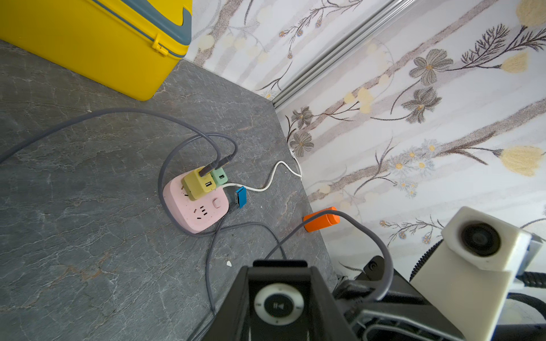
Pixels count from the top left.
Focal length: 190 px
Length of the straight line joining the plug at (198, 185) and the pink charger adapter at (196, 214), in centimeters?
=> 5.3 centimeters
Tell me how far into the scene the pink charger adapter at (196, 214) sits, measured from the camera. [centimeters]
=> 31.9 centimeters
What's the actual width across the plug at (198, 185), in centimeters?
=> 4.9 centimeters
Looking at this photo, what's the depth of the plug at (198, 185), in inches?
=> 11.8 inches
